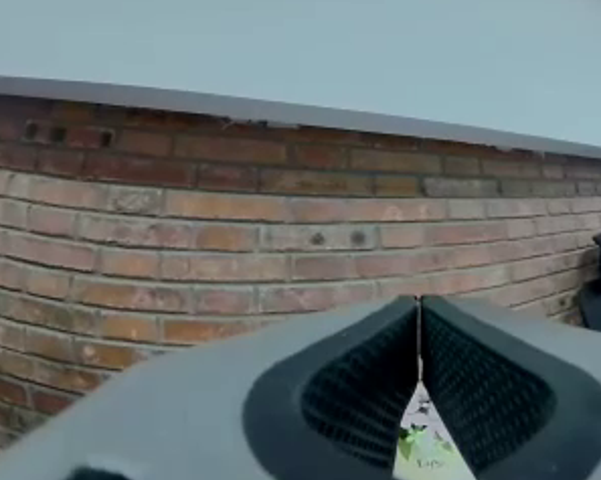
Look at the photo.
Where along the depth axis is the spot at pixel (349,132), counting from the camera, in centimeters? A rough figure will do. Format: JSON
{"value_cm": 66}
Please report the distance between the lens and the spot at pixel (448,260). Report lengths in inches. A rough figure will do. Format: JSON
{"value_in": 27}
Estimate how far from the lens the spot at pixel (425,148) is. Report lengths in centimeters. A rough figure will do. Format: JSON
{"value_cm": 68}
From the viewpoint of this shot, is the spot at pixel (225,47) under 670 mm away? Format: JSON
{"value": true}
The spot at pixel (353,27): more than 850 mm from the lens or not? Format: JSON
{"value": false}
